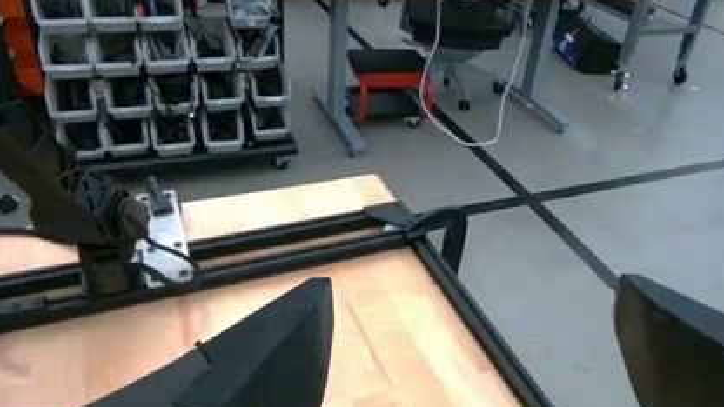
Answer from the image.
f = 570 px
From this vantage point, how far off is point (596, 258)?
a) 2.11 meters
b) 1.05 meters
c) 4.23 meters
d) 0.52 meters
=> a) 2.11 meters
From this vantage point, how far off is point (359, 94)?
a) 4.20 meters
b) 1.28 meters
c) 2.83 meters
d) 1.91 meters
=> c) 2.83 meters
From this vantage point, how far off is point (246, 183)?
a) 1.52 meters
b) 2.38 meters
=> b) 2.38 meters
